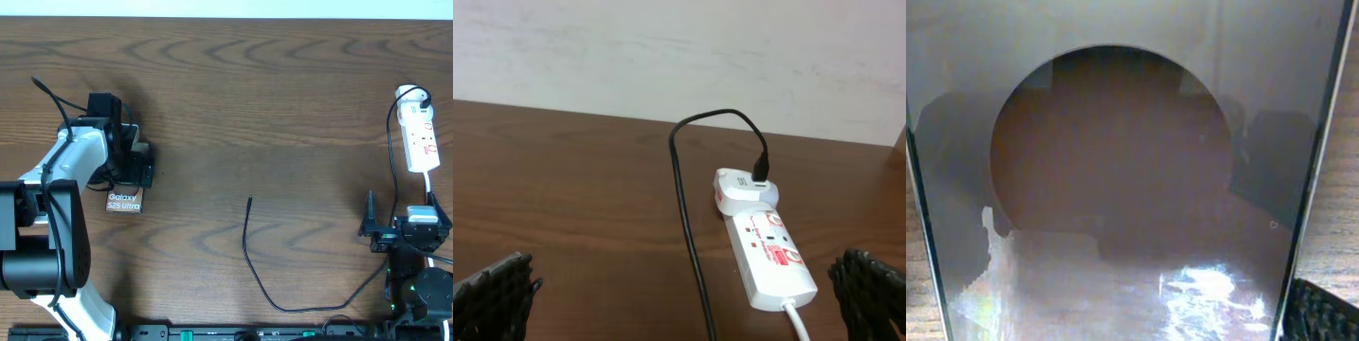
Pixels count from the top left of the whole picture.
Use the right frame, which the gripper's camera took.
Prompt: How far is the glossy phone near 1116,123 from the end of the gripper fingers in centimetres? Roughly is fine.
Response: Around 4 cm to the glossy phone near 1116,123.

